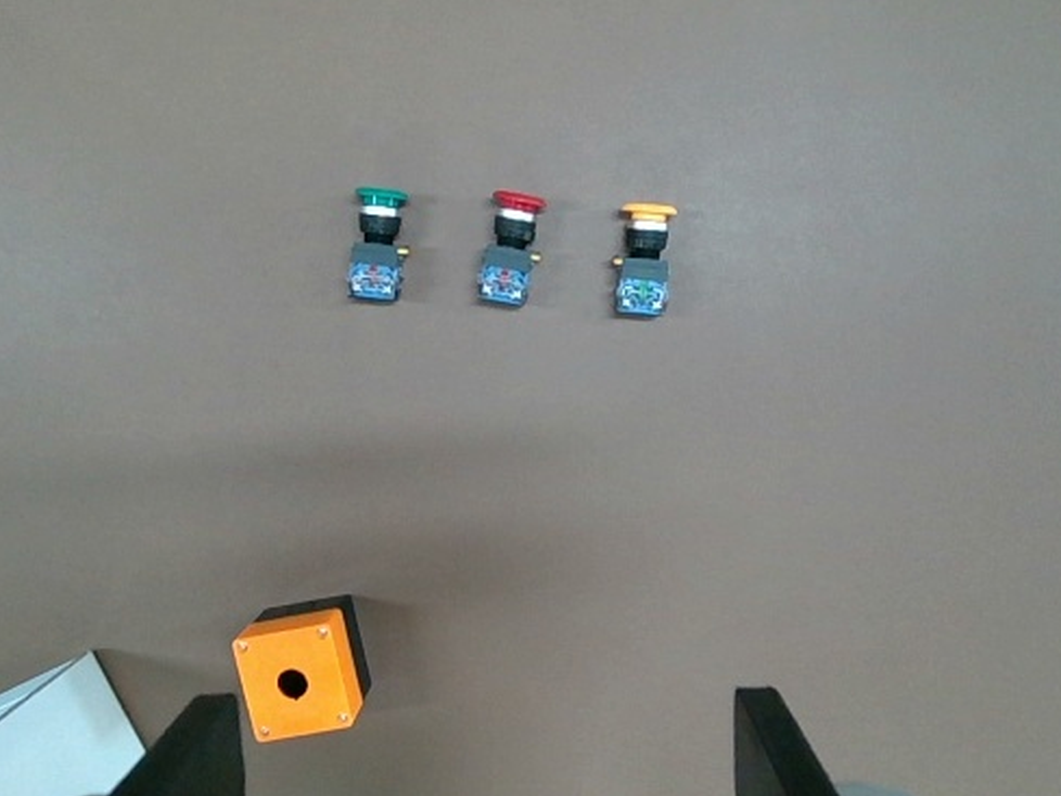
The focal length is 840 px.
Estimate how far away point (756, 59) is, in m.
0.60
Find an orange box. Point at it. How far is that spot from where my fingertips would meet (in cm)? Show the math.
Where the fingertips would meet: at (488, 705), depth ≈ 16.4 cm
Orange box: at (302, 666), depth ≈ 59.0 cm
Forward = object depth - fingertip depth = 59.0 - 16.4 = 42.6 cm
Right of the fingertips ≈ -15.9 cm
Down from the fingertips ≈ 12.8 cm
Distance = √(forward² + right² + down²) = √(42.6² + (-15.9)² + 12.8²) = 47.2 cm
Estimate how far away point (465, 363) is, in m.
0.63
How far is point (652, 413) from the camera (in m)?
0.63
